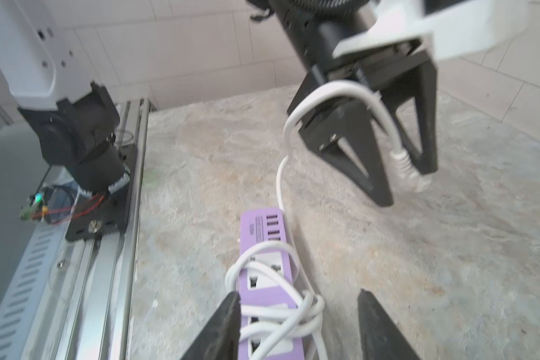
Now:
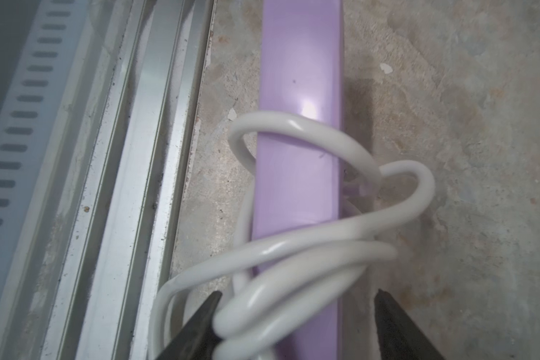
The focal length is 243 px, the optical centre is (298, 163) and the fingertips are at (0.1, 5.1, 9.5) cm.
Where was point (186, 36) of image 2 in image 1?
[119, 269]
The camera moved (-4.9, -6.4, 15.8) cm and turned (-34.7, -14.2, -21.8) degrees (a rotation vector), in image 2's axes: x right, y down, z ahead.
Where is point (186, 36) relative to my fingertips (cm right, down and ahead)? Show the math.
In image 1: (119, 269)
Lens distortion: small, but non-square pixels can throw off triangulation
Depth: about 18.5 cm
Right of the camera: about -8.6 cm
Down from the camera: about -9.1 cm
From the fingertips = (right, down, depth) - fingertips = (-8.6, -9.1, 18.5) - (0.1, 5.1, 9.5) = (-8.7, -14.2, 9.0) cm
Would closing now pinch that exact spot? no
